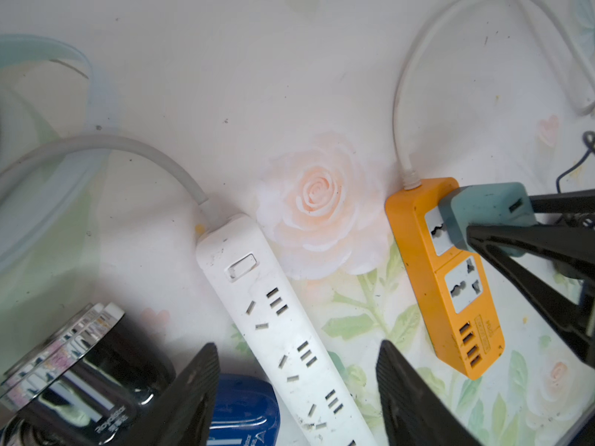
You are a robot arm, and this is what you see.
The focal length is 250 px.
the surface at 402,111 ↔ the orange strip at 453,297 distance:
15.0 cm
camera range to the surface at 419,65:
21.2 cm
the surface at 16,93 ↔ the surface at 244,193 distance:
12.9 cm
the orange strip at 453,297 depth estimate:
20.3 cm
the surface at 413,406 distance to camera:
6.9 cm
more distant: the surface at 402,111 or the surface at 244,193:
the surface at 402,111
closest between the surface at 16,93 and the surface at 343,290:
the surface at 16,93
